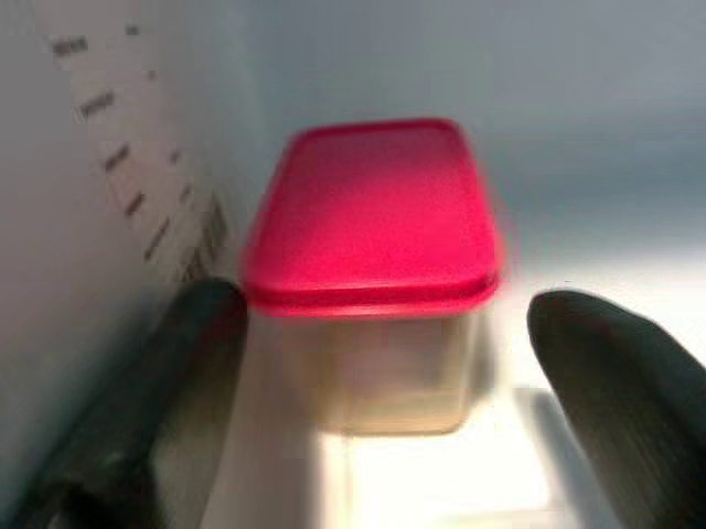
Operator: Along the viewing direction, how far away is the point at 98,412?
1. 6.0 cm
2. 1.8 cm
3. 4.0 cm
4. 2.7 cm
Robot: 1
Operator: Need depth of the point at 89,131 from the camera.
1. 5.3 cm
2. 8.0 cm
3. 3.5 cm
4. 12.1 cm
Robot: 2
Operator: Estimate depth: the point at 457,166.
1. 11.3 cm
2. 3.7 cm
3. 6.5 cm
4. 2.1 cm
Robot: 1
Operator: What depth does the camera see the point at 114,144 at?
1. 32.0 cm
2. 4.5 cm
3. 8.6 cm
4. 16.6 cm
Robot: 3
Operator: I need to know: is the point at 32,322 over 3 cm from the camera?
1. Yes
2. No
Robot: 1
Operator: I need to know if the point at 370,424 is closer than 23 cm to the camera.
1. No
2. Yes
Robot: 2
